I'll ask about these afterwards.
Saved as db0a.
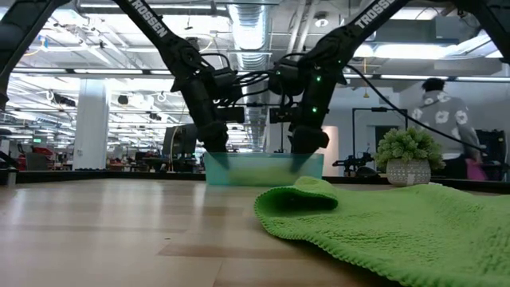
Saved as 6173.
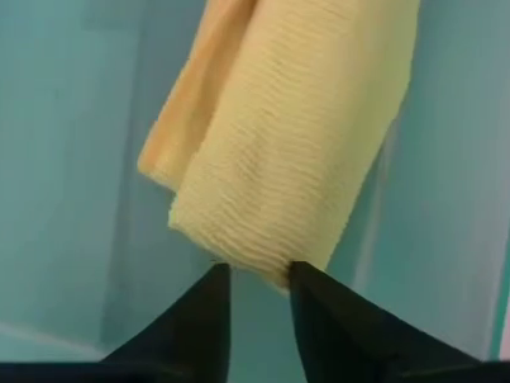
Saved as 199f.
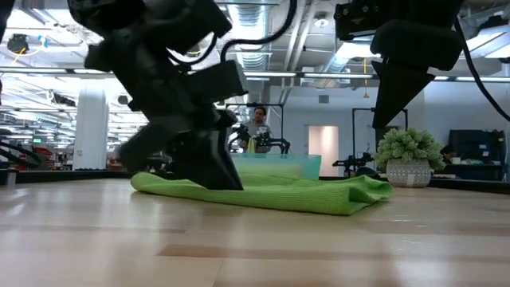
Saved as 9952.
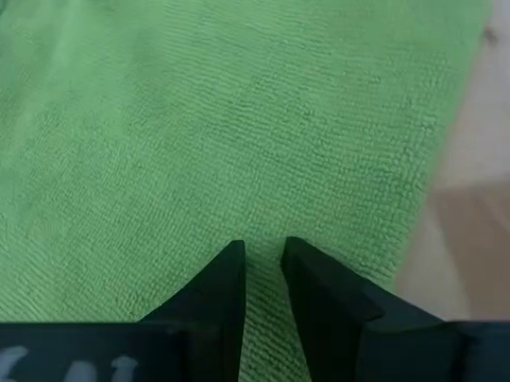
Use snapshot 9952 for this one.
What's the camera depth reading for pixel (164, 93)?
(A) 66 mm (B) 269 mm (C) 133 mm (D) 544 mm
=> (C) 133 mm
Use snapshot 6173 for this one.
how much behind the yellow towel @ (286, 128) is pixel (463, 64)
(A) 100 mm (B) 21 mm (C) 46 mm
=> (C) 46 mm
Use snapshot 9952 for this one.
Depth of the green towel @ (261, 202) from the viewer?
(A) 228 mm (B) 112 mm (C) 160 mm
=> (B) 112 mm
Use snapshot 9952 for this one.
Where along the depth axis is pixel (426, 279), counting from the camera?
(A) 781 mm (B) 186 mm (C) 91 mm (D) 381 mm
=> (C) 91 mm
